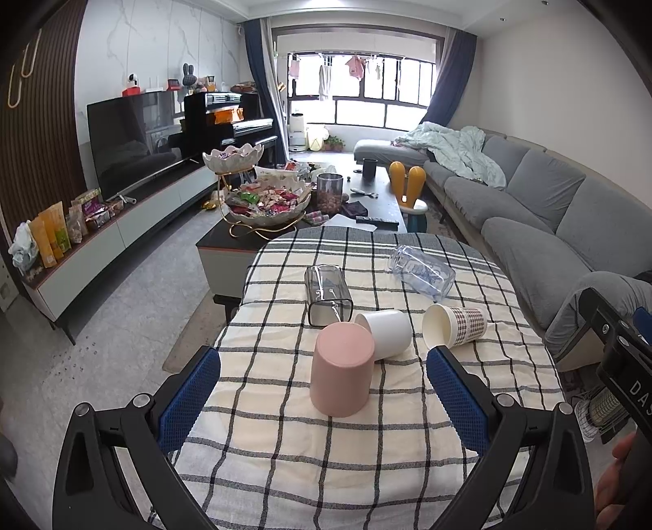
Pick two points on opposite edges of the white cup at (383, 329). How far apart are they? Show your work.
True size ≈ 6.5 cm
Endpoints: (379, 310), (389, 358)
Size in the image = √((389 − 379)² + (358 − 310)²) = 49 px
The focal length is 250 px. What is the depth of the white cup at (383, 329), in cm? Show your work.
Distance from the camera = focal length × true size ÷ size in the image = 250 × 6.5 ÷ 49 = 33.2 cm
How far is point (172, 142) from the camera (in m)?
1.74
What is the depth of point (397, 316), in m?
0.32
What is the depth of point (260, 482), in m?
0.19
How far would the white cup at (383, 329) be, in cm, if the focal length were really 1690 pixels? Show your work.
Distance from the camera = focal length × true size ÷ size in the image = 1690 × 6.5 ÷ 49 = 224.2 cm
